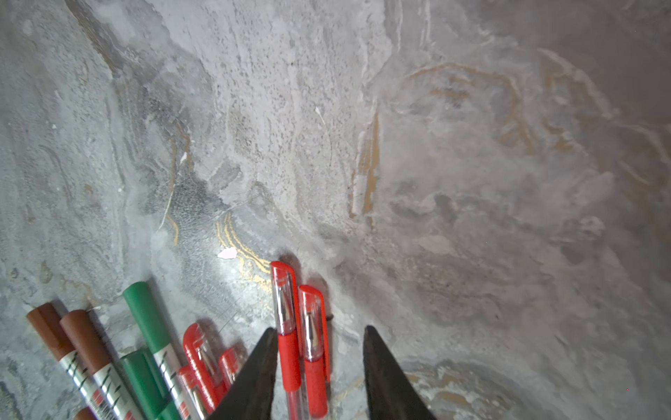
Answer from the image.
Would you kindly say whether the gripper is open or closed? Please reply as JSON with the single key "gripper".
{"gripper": "open"}

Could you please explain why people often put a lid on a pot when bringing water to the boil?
A lid keeps the heat in, so the water boils faster.

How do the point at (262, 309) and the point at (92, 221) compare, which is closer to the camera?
The point at (262, 309)

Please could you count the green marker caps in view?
Two green caps

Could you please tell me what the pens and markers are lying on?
A grey, streaky surface

